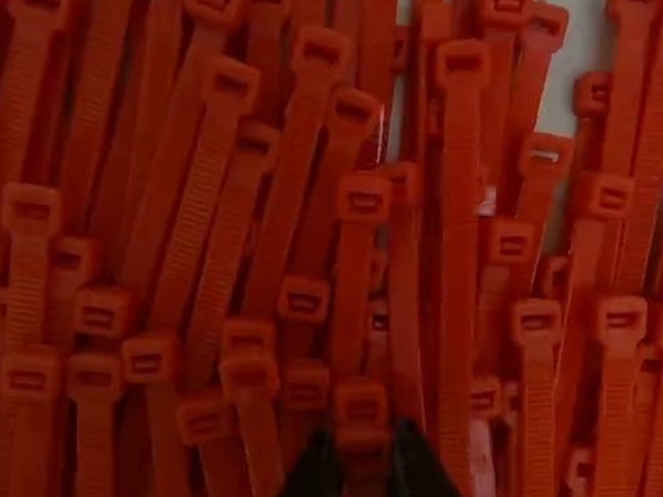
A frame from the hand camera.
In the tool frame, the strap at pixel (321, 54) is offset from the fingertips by 0.8 cm left, 6.2 cm up and 3.2 cm forward.
